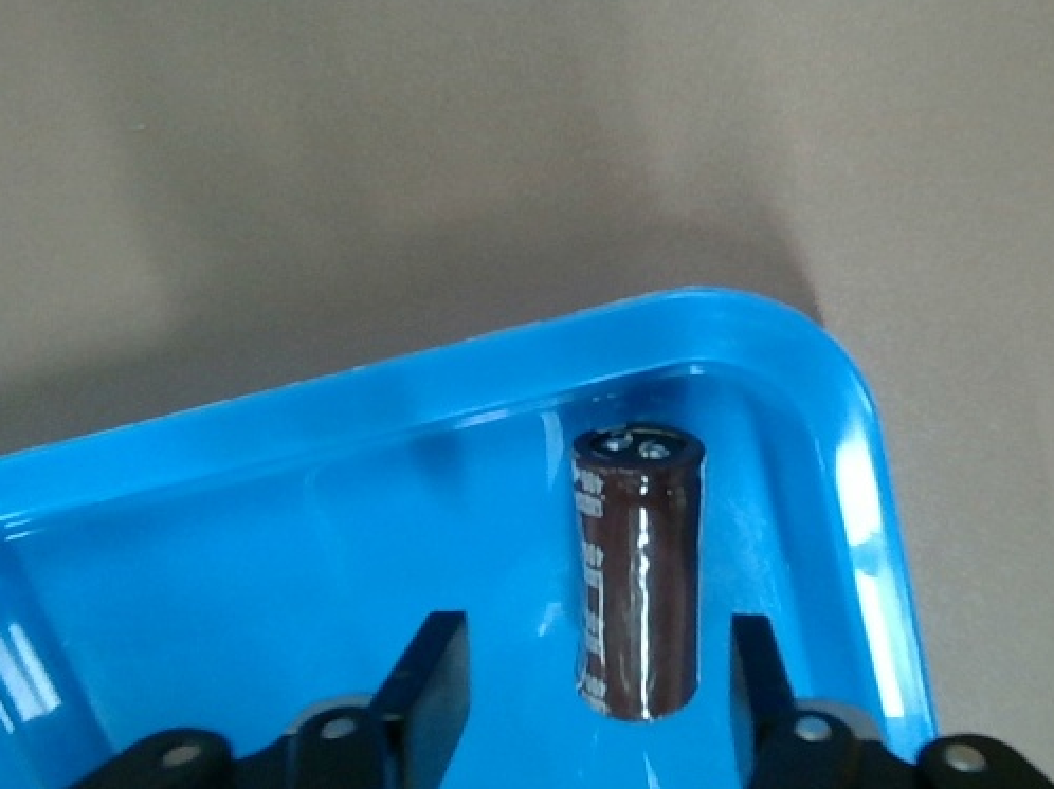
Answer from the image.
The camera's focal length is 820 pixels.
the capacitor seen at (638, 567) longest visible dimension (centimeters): 7
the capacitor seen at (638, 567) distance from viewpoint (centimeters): 17
